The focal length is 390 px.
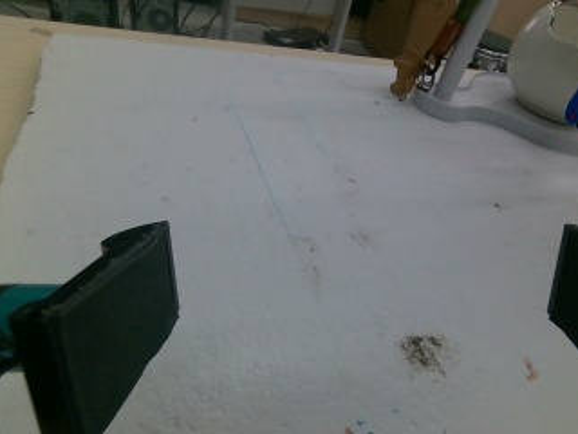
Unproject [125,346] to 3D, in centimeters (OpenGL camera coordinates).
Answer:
(-2.8, -2.2, -6.9)

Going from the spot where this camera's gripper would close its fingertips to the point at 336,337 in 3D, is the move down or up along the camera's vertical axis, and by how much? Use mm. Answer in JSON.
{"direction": "down", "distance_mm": 47}

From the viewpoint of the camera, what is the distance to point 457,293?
0.210m

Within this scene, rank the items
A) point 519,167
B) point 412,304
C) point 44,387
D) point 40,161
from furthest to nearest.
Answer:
point 519,167, point 40,161, point 412,304, point 44,387

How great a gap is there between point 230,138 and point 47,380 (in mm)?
238

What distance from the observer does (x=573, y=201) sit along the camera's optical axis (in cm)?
31.1

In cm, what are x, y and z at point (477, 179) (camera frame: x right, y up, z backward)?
(15.4, 3.0, -30.6)

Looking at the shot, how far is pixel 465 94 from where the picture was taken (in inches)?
16.01

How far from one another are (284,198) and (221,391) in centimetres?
12.2

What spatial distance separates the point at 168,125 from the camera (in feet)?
0.906

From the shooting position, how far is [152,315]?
77mm

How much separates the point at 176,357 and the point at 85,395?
10.5 cm

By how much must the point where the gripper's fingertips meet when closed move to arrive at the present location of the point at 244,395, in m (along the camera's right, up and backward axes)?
(-0.036, -0.061, -0.040)

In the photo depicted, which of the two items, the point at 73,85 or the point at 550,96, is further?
the point at 550,96

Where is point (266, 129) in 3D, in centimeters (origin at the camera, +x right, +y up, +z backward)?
(-1.6, 6.6, -29.8)

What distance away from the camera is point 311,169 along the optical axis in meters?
0.271

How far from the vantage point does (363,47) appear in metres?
2.433

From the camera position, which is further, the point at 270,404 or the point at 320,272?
the point at 320,272

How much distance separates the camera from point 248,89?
1.119ft

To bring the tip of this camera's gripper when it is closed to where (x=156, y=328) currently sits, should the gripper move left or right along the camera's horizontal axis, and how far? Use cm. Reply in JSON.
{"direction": "left", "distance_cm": 4.5}

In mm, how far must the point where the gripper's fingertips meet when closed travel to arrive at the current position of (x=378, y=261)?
111

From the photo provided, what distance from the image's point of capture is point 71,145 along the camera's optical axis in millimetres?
242

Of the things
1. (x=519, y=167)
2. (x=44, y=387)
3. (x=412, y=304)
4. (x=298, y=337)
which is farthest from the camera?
(x=519, y=167)

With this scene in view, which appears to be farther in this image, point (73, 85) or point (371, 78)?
point (371, 78)

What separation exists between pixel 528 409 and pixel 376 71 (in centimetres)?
37.5

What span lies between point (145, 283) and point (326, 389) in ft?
0.362

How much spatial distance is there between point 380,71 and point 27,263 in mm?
392
